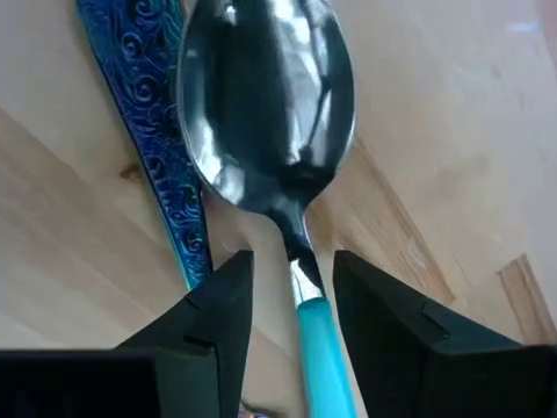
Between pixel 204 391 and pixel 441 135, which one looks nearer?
pixel 204 391

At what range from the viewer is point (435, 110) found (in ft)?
0.339

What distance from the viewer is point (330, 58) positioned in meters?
0.083

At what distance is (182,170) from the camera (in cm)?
8.9

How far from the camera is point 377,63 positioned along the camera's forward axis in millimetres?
94

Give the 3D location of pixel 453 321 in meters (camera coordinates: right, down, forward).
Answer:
(0.031, 0.020, 0.068)

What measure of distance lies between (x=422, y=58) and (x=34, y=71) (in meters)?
0.091

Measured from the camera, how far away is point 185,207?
3.64 inches

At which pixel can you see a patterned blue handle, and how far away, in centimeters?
(157,174), 8.8 centimeters

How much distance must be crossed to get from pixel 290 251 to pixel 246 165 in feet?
0.089

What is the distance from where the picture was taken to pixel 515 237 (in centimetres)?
13.2

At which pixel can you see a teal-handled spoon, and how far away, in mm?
[269,116], 84 mm

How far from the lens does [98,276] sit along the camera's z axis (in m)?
0.102

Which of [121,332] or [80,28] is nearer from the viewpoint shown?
[80,28]

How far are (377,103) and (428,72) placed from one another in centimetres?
1.5

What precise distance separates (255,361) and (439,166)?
0.087 m

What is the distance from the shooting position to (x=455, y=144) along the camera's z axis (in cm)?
11.0

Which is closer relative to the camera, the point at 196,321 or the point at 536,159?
the point at 196,321

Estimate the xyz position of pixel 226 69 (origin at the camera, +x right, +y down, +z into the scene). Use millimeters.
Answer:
(-11, -30, 80)
